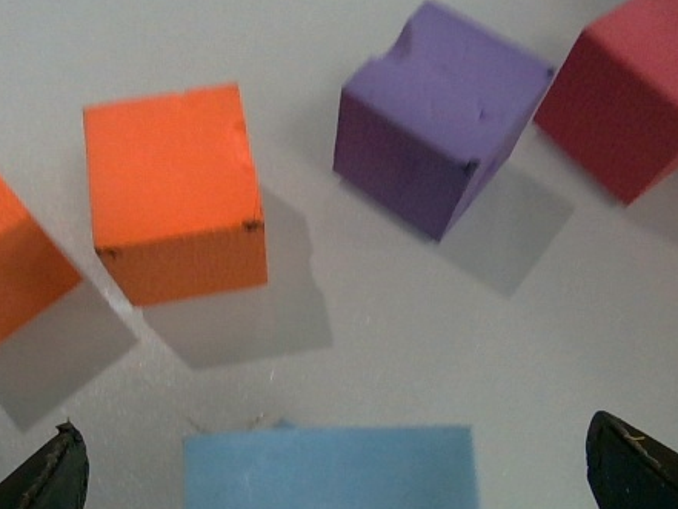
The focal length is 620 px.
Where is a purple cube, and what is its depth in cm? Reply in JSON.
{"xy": [437, 111], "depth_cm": 22.5}
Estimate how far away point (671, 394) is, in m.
0.245
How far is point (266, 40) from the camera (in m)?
0.312
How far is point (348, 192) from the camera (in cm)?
28.2
